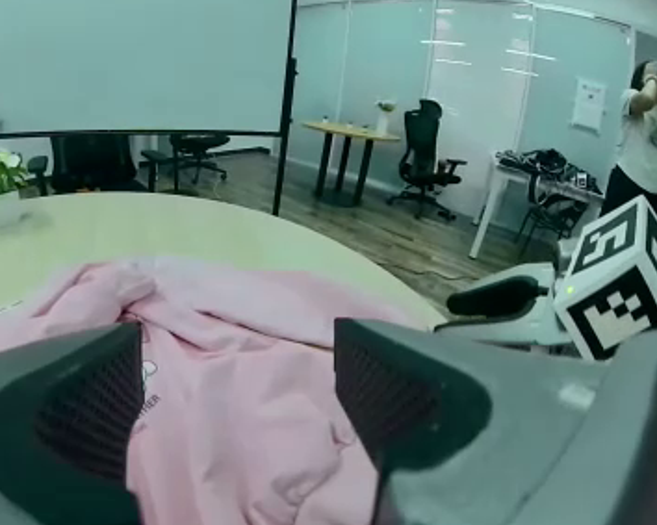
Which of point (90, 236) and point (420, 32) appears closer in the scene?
point (90, 236)

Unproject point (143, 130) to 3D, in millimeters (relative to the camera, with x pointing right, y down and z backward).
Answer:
(-649, -458, -775)

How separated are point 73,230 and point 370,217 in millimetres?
2559

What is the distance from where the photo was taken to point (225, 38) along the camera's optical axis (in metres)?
0.740

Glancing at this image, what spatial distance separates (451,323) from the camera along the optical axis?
279 mm

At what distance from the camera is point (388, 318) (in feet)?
1.316

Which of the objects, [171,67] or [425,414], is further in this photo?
[171,67]

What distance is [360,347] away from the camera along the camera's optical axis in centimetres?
9.4

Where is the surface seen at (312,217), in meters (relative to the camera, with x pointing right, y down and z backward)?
(-0.131, -0.389, -2.502)

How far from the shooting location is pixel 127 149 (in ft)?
3.874

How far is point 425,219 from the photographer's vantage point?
295.9cm

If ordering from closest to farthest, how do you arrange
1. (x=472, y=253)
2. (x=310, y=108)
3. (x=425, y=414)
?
(x=425, y=414), (x=472, y=253), (x=310, y=108)

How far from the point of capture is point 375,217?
2749mm

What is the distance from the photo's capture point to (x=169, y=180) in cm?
249.9

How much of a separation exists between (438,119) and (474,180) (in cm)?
91.0

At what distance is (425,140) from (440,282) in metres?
1.404

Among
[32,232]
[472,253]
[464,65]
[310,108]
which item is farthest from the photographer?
[310,108]

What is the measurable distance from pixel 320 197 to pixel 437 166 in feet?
4.018

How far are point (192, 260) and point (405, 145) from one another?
332.8 cm

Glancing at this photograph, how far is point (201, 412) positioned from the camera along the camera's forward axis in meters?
0.198

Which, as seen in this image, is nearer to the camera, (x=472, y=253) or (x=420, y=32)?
(x=472, y=253)

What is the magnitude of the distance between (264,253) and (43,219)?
1.456 ft

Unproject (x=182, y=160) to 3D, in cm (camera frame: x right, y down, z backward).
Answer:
(-160.1, -111.0, -268.8)
